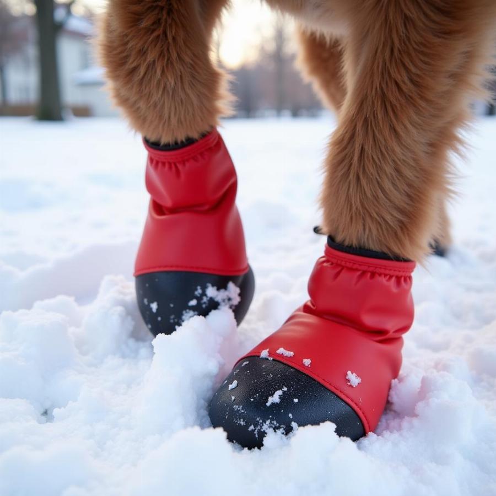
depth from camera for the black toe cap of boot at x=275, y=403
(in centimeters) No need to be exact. ~31 centimeters
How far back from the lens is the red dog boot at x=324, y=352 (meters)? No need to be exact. ~0.33 meters
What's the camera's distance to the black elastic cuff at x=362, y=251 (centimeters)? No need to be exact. ~35 centimeters
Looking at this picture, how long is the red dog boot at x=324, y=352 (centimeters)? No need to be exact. ~12 centimeters
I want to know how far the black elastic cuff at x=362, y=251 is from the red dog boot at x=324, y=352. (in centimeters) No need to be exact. ~6 centimeters
